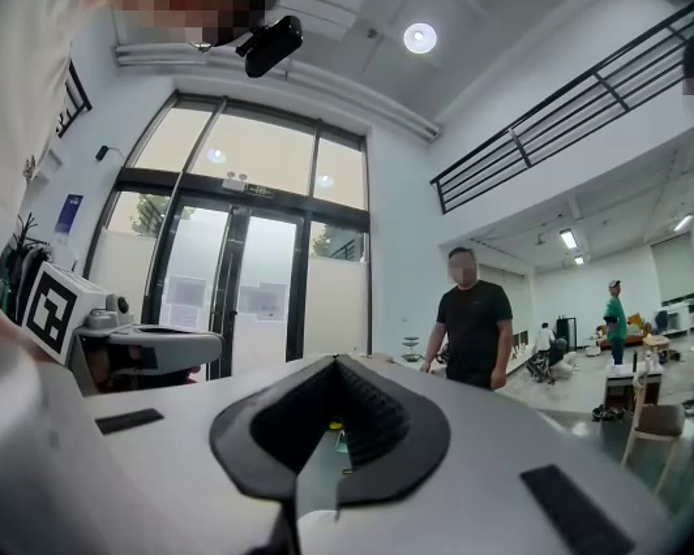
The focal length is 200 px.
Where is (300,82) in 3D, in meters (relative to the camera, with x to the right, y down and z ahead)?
(-0.735, -3.213, 2.307)

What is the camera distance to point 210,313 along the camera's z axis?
1824 mm

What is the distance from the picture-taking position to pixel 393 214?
2815mm

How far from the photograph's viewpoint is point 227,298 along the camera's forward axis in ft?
6.331

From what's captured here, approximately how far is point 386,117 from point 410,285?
3199 mm

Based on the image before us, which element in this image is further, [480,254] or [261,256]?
[480,254]

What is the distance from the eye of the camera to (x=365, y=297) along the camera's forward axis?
2734mm

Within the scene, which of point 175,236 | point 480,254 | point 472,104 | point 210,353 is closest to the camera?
point 210,353

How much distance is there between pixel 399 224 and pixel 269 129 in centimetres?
263.0

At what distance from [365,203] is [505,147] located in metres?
2.340

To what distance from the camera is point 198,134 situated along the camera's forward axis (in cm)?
195.6

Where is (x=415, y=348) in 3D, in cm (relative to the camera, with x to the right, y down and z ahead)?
(93.1, 97.4, 257.3)

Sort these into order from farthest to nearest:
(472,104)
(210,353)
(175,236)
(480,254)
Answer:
(480,254) → (472,104) → (175,236) → (210,353)

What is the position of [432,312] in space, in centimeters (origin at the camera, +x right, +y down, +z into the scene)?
(126.6, 52.4, 281.6)

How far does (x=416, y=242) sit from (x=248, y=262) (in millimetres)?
2375

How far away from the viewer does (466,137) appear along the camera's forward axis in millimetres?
2704

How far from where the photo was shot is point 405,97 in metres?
3.005

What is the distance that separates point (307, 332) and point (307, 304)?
13.46 inches

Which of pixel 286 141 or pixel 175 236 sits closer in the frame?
pixel 175 236

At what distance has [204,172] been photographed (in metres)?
2.016

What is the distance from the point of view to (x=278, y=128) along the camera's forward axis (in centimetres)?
262.8

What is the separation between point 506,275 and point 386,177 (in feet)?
14.220

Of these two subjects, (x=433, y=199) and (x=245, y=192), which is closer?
(x=245, y=192)
